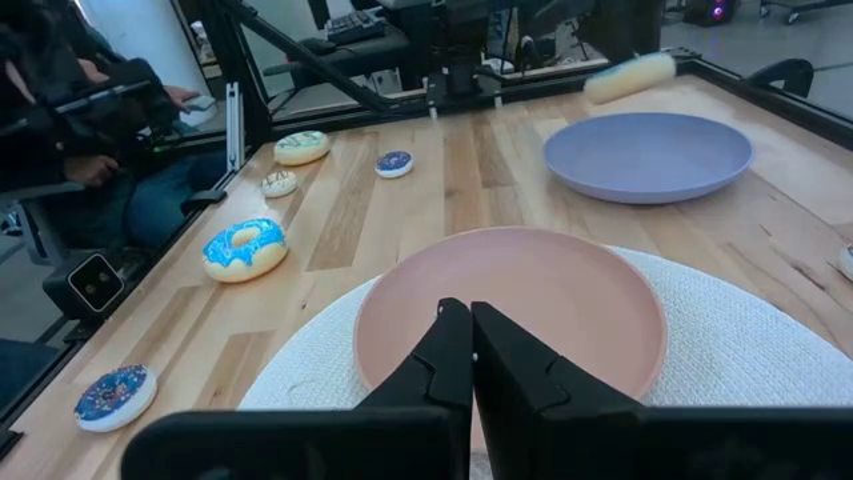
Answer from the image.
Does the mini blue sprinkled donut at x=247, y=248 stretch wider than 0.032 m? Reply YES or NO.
YES.
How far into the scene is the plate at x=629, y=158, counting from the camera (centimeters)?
47.4 cm.
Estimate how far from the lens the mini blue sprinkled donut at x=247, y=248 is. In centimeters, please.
40.6 cm.
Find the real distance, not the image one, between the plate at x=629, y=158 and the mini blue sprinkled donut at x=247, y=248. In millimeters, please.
412 mm.
